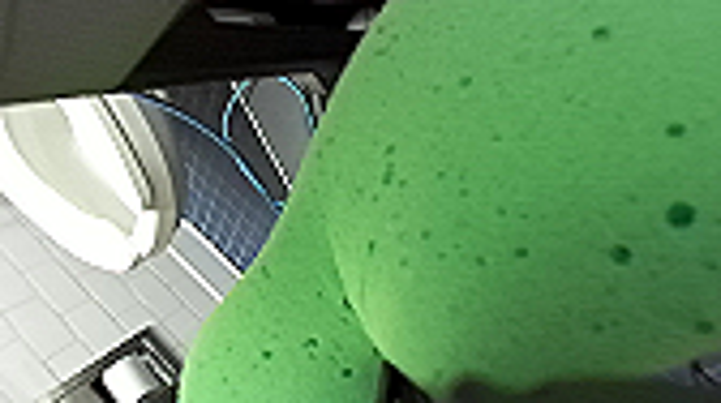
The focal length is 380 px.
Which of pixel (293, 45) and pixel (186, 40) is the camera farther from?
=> pixel (293, 45)
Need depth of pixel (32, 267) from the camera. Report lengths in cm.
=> 100.5
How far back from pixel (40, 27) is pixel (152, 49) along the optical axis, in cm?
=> 3.3
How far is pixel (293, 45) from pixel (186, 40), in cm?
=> 5.6
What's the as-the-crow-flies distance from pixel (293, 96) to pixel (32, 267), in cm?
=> 99.6
